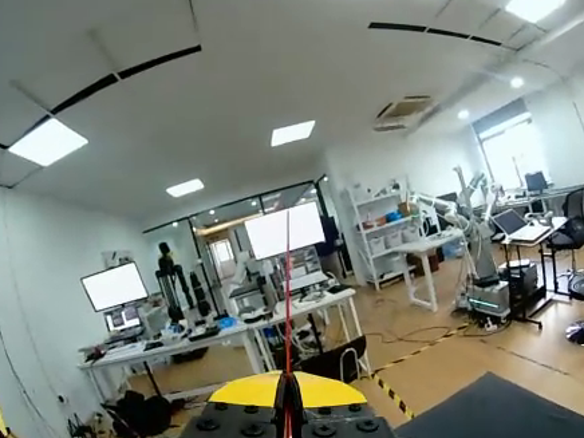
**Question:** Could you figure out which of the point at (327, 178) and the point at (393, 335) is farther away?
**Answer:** the point at (327, 178)

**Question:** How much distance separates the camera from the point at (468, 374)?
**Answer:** 1.45 m

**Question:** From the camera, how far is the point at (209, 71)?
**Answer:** 1.93 m

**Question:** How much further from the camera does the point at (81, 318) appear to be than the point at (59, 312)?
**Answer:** 0.38 m

